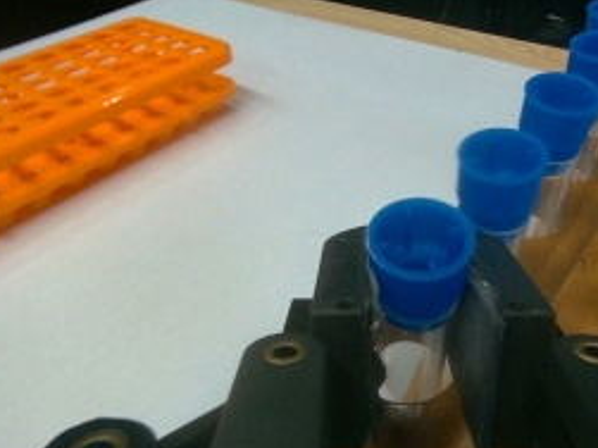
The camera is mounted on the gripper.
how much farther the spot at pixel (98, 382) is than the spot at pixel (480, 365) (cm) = 14.7
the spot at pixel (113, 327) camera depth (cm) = 24.6
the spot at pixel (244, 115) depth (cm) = 39.4
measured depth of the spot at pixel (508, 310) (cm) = 7.0
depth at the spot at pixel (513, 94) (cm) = 36.7
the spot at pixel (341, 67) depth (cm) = 43.8
